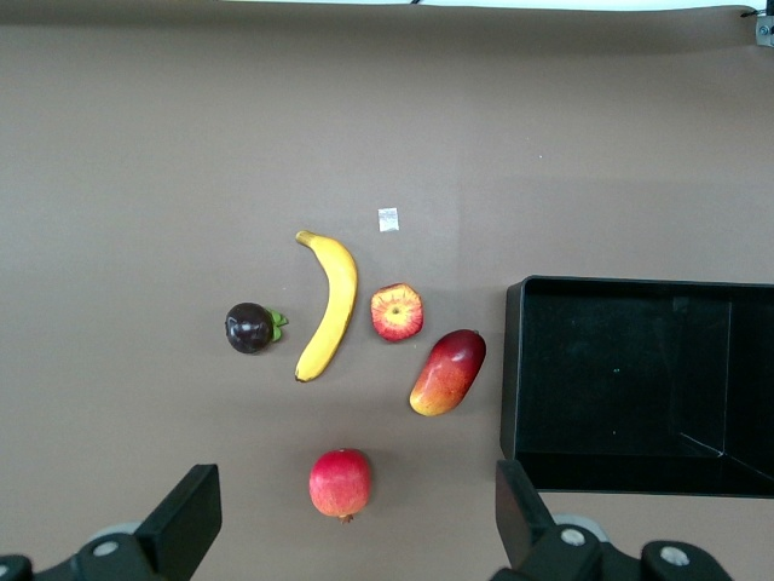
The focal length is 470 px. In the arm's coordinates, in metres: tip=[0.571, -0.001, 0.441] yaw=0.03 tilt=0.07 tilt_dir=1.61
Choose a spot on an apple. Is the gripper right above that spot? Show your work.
Apple: at (396, 303)
Going straight down, the gripper lands at: (383, 340)
Offset right in the image ≈ 0.016 m
Offset up in the image ≈ 0.044 m
Image right, in the arm's axes = (cos(yaw), sin(yaw)) = (cos(0.03), sin(0.03)) = (1.000, 0.030)
Image up, in the arm's axes = (-sin(yaw), cos(yaw)) = (-0.030, 1.000)
Move = offset right · image right + offset up · image up = 0.016 · (1.000, 0.030) + 0.044 · (-0.030, 1.000) = (0.015, 0.044) m
New position = tip + move = (0.571, -0.001) + (0.015, 0.044) = (0.586, 0.043) m
Length of the move = √(0.015² + 0.044²) = 0.046 m
Lined up (within 0.02 m)? 0.046 ≥ 0.02, so no
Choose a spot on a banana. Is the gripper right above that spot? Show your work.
Banana: at (334, 257)
Going straight down, the gripper lands at: (383, 340)
Offset right in the image ≈ -0.059 m
Offset up in the image ≈ 0.102 m
Image right, in the arm's axes = (cos(yaw), sin(yaw)) = (cos(0.03), sin(0.03)) = (1.000, 0.030)
Image up, in the arm's axes = (-sin(yaw), cos(yaw)) = (-0.030, 1.000)
Move = offset right · image right + offset up · image up = -0.059 · (1.000, 0.030) + 0.102 · (-0.030, 1.000) = (-0.062, 0.100) m
New position = tip + move = (0.571, -0.001) + (-0.062, 0.100) = (0.509, 0.099) m
Length of the move = √((-0.062)² + 0.100²) = 0.118 m
Lined up (within 0.02 m)? 0.118 ≥ 0.02, so no
